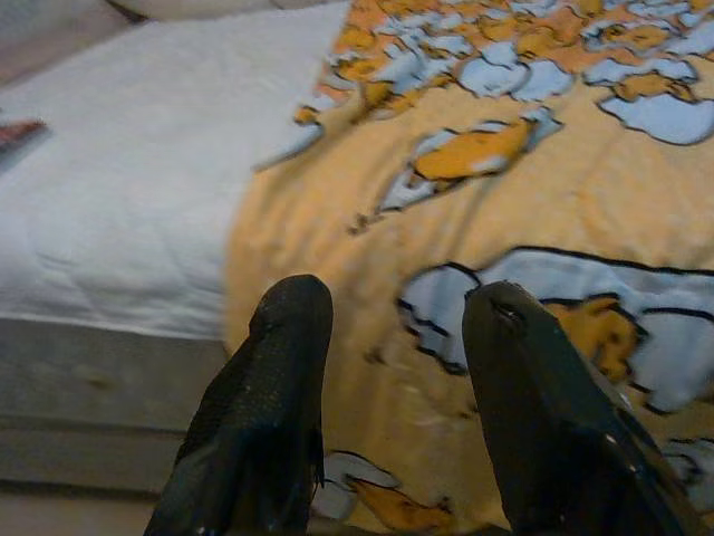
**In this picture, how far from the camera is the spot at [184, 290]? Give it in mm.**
Maybe 480 mm.

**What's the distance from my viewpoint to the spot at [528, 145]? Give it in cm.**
About 49.3 cm.

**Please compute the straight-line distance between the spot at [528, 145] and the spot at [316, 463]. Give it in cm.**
That's roughly 49.2 cm.

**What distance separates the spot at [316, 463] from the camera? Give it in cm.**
The camera is 6.8 cm from the spot at [316, 463].

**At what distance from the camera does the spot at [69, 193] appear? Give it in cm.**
57.7 cm from the camera.

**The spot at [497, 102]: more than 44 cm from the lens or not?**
Yes

